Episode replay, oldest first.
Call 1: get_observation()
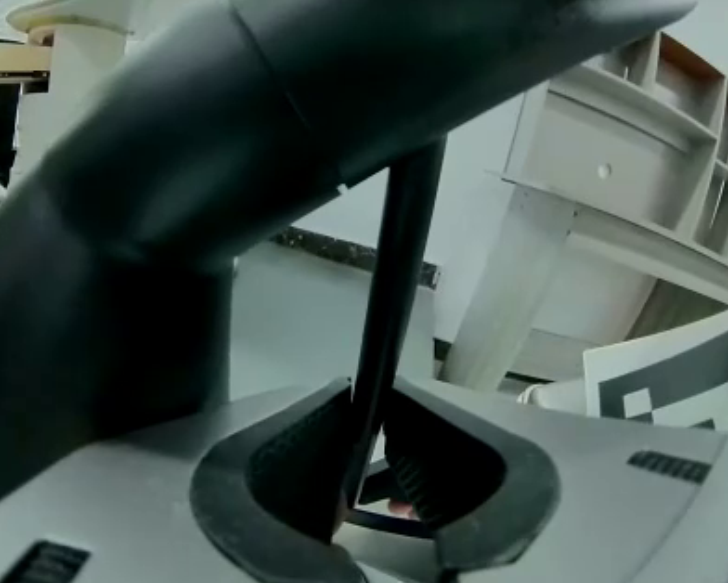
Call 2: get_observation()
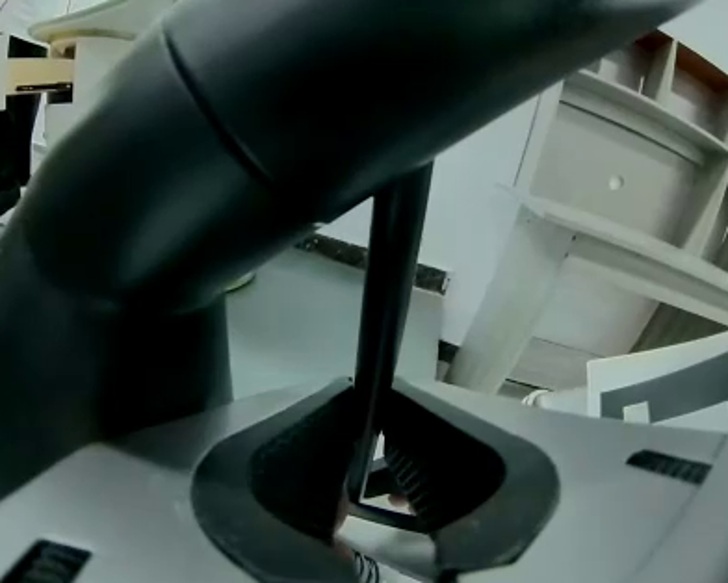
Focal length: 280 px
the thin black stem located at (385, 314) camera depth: 84 mm
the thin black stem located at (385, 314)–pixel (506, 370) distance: 591 mm
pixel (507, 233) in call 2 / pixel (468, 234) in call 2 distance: 126 mm
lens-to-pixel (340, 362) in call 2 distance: 643 mm
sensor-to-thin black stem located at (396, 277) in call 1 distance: 77 mm
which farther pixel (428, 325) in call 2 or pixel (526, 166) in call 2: pixel (428, 325) in call 2
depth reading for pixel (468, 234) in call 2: 863 mm
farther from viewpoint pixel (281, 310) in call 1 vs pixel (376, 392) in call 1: pixel (281, 310) in call 1
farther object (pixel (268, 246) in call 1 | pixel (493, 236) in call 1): pixel (268, 246) in call 1
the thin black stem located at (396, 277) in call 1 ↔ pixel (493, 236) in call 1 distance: 874 mm
